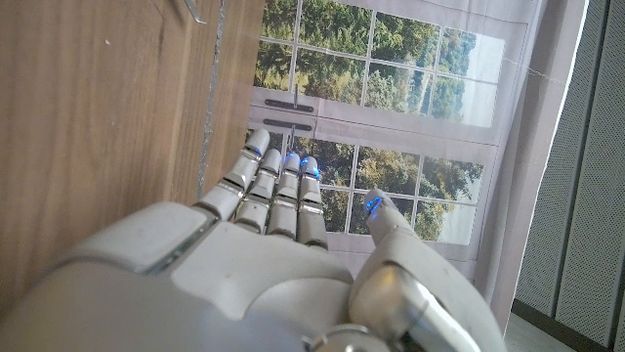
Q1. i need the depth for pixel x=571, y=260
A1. Roughly 1.032 m from the viewpoint.

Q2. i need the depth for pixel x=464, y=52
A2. Roughly 0.614 m from the viewpoint.

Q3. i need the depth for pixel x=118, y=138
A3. Roughly 0.150 m from the viewpoint.

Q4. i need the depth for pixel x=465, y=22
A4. Roughly 0.607 m from the viewpoint.

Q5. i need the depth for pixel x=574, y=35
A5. Roughly 0.603 m from the viewpoint.

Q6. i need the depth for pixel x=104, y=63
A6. Roughly 0.132 m from the viewpoint.

